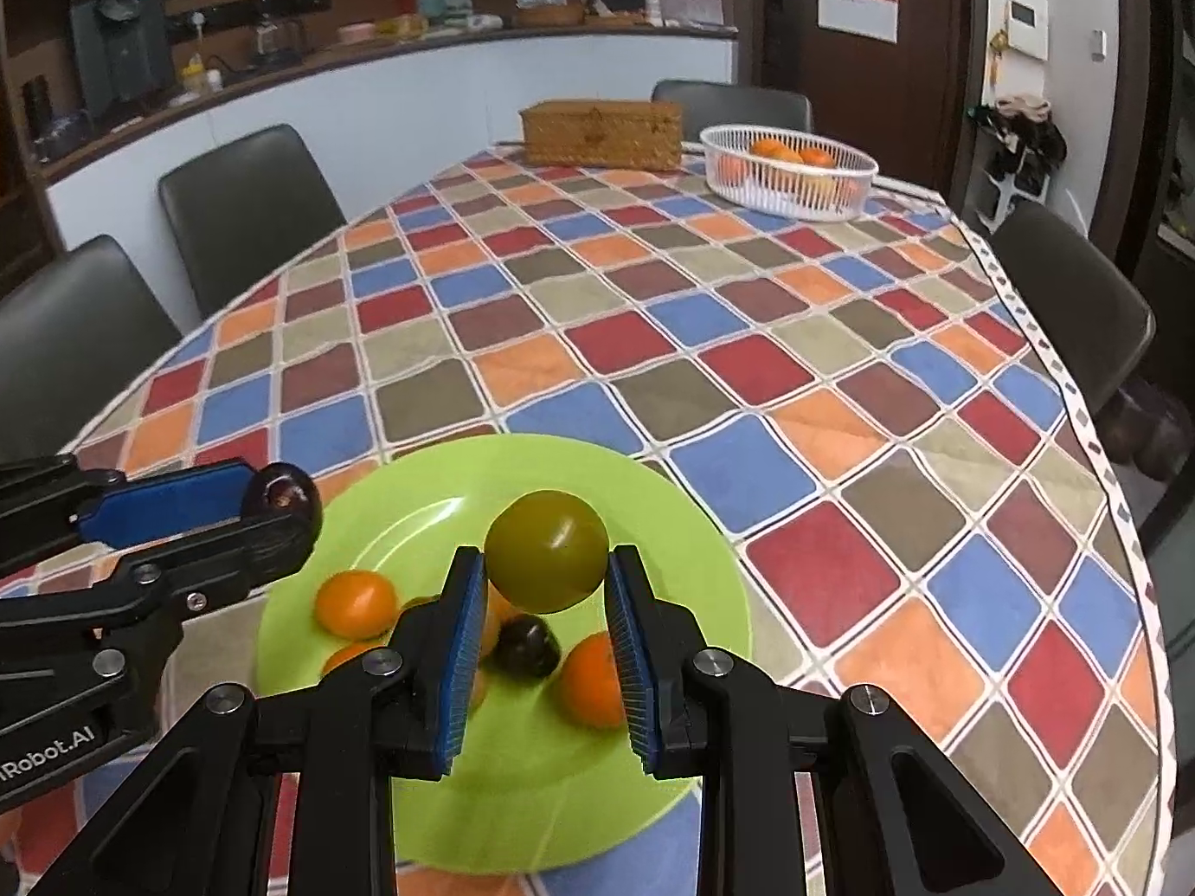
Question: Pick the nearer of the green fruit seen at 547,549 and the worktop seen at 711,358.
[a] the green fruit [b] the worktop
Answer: a

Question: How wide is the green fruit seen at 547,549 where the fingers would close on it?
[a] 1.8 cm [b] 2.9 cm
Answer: b

